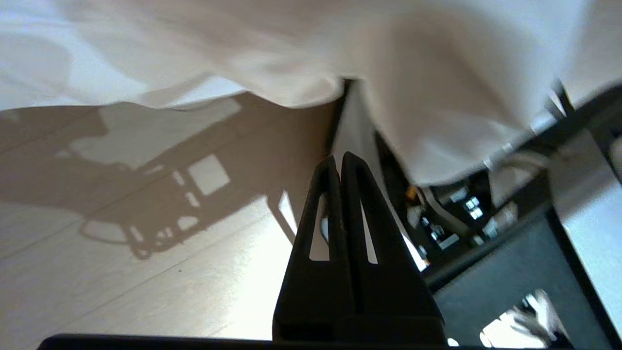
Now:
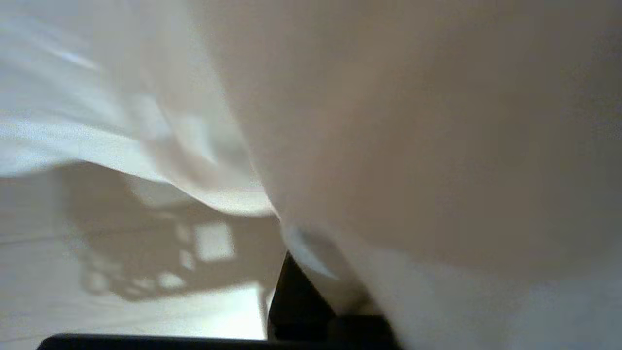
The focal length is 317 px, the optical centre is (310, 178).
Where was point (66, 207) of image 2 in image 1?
[65, 194]
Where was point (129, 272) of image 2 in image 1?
[148, 228]
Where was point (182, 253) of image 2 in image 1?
[188, 195]
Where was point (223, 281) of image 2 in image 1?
[232, 205]
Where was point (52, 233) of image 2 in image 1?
[65, 221]
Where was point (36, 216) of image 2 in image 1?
[43, 212]
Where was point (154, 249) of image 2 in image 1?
[160, 201]
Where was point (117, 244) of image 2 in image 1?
[126, 209]
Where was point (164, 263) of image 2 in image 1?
[176, 211]
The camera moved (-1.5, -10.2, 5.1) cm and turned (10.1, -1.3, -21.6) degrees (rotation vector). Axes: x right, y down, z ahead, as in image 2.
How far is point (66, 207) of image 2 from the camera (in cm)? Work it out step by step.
Match in image 1: (65, 194)
Lens distortion: small
Corrected for the turn = (65, 194) rotated by (-10.1, 1.3, 21.6) degrees = (77, 159)
Shift in y = 159 - 207 = -48 px
Pixels from centre = 159 - 178 = -19 px
Depth = (focal length · move down - pixels from centre · move ahead) / shift = (317 · (-10.2) - (-19) · 5.1) / (-48) = (-3233.4 - (-96.9)) / (-48) = -3136.5 / (-48) = 65.3 cm
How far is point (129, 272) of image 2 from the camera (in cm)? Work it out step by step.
Match in image 1: (148, 228)
Lens distortion: small
Corrected for the turn = (148, 228) rotated by (-10.1, 1.3, 21.6) degrees = (135, 221)
Shift in y = 221 - 272 = -51 px
Pixels from centre = 221 - 178 = 43 px
Depth = (focal length · move down - pixels from centre · move ahead) / shift = (317 · (-10.2) - 43 · 5.1) / (-51) = (-3233.4 - 219.3) / (-51) = -3452.7 / (-51) = 67.7 cm
